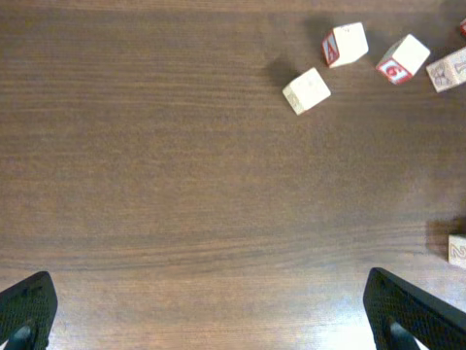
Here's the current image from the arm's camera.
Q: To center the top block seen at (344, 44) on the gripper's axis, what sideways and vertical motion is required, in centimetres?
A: right 13.0 centimetres and up 5.3 centimetres
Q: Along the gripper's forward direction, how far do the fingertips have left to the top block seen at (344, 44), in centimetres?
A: roughly 26.5 centimetres
